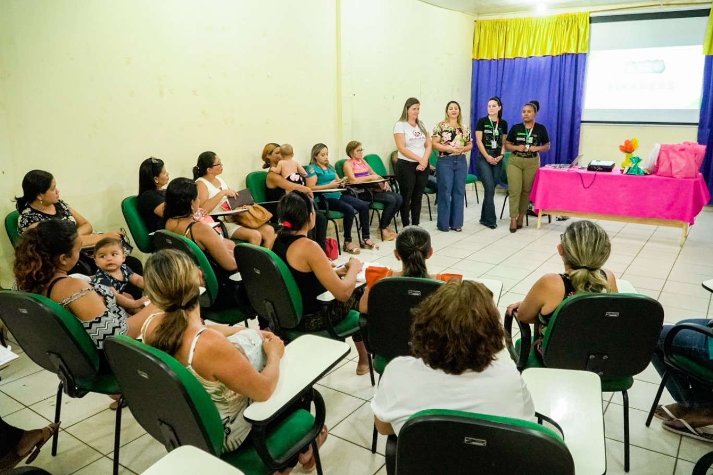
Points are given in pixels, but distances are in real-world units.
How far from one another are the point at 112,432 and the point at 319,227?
9.10ft

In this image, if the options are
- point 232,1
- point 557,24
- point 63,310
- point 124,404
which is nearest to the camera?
point 63,310

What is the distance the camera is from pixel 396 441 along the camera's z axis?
1352 mm

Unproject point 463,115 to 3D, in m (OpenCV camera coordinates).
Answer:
(1.69, -1.93, 8.35)

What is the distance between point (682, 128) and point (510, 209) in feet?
9.57

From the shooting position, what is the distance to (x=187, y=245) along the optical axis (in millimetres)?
2670

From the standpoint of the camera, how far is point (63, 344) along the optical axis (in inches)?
75.6

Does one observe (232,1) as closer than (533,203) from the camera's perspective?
Yes

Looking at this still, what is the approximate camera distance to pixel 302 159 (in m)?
5.62

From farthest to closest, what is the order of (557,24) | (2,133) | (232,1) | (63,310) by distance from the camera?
(557,24) → (232,1) → (2,133) → (63,310)

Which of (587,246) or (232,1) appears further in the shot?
(232,1)

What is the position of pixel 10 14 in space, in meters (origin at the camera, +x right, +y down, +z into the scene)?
(-2.16, -1.39, 3.30)

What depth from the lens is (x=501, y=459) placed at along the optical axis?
3.59 feet

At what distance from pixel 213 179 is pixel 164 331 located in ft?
9.83

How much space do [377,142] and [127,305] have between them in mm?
4576

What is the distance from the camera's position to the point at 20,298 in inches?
73.4

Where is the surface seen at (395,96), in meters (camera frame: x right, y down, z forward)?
(0.49, -1.79, 6.72)

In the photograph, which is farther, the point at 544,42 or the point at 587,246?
the point at 544,42

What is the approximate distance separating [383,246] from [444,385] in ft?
13.8

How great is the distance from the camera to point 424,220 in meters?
6.70

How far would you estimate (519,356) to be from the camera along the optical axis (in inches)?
89.4

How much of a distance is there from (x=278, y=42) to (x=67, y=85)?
2081mm

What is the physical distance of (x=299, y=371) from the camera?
1.68 meters
